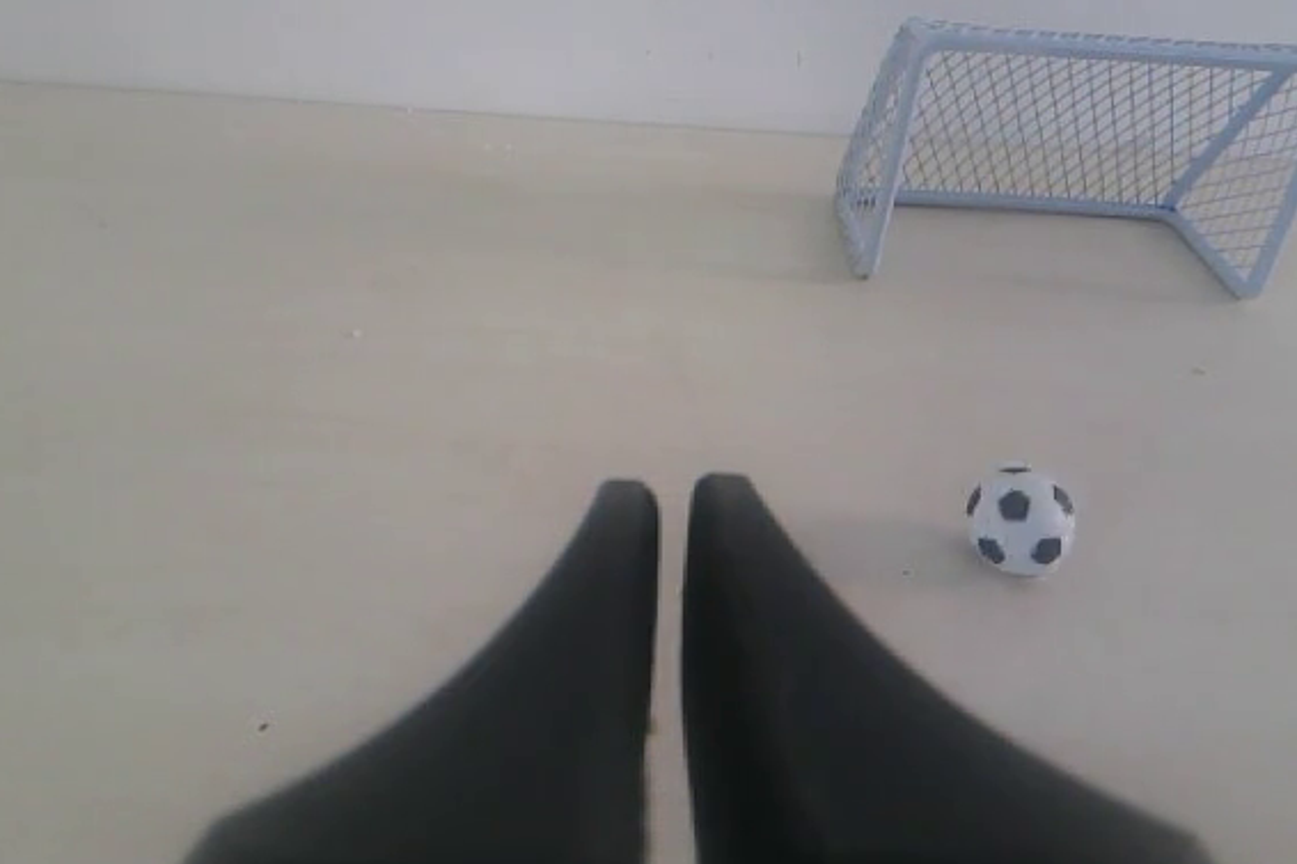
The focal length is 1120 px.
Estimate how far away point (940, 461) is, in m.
0.438
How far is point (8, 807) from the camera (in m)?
0.298
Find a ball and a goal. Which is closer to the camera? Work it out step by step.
Ball: at (1020, 521), depth ≈ 36.9 cm
Goal: at (1096, 154), depth ≈ 65.1 cm
Depths: 36.9 < 65.1
Closer to the camera: ball
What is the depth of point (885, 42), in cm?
68.5
